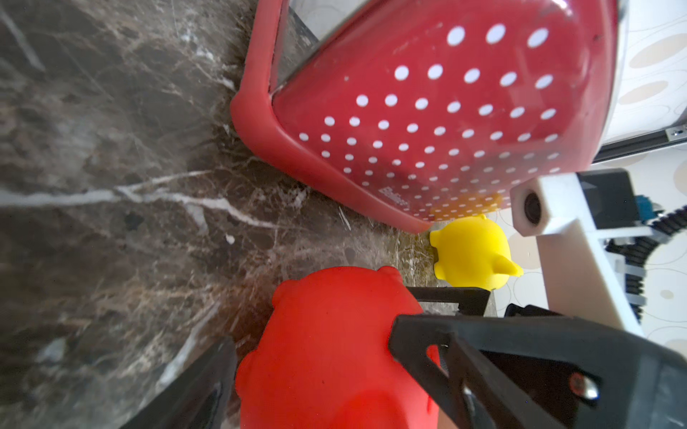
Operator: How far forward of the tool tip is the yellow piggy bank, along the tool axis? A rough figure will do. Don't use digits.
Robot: twenty-three centimetres
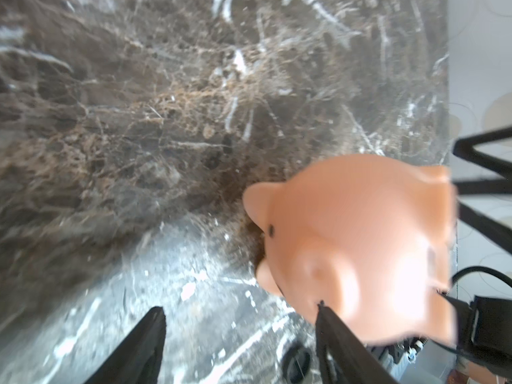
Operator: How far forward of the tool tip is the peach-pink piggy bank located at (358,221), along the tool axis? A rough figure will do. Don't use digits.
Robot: three centimetres
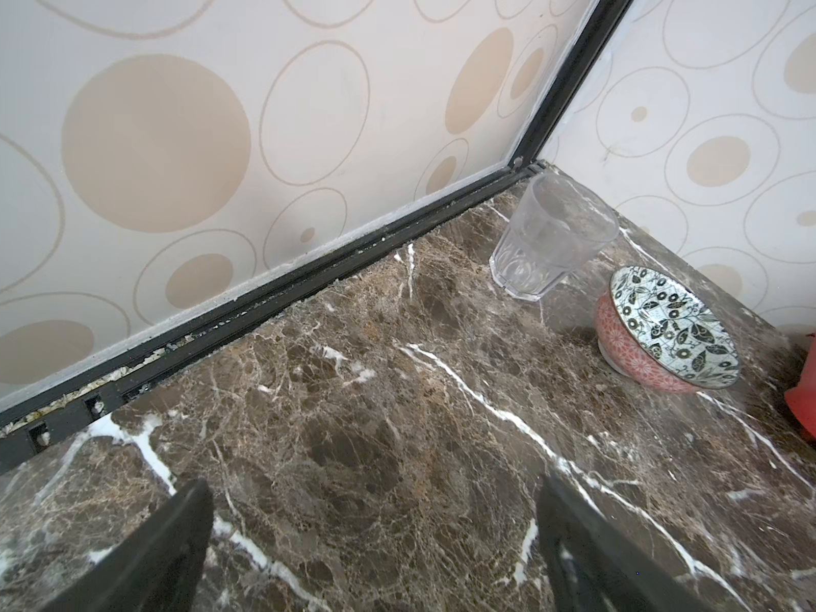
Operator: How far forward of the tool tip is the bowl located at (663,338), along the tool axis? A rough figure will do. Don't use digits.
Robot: twenty-two centimetres
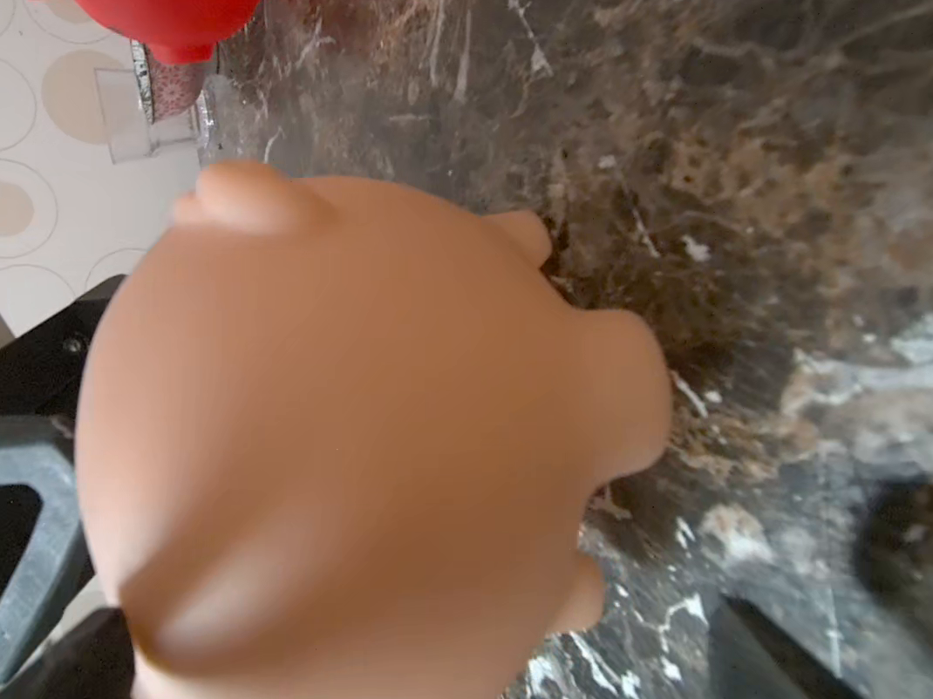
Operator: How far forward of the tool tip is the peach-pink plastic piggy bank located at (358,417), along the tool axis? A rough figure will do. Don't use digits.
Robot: one centimetre
